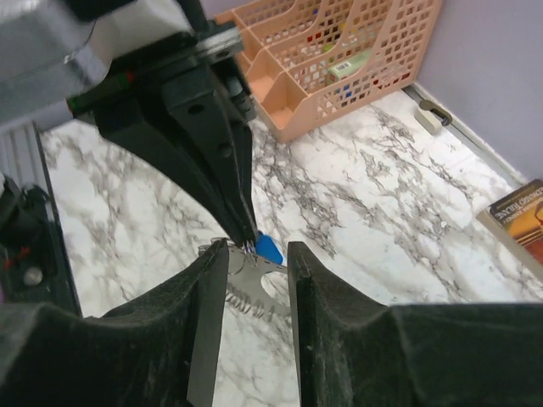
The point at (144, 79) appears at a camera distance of 13.5 cm.
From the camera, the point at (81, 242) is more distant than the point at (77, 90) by 48.0 cm.
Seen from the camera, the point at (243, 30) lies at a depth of 68.3 cm.
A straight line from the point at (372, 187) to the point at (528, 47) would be 29.6 cm long.
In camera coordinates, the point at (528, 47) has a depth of 47.6 cm.
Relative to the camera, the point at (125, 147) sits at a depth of 14.8 cm.
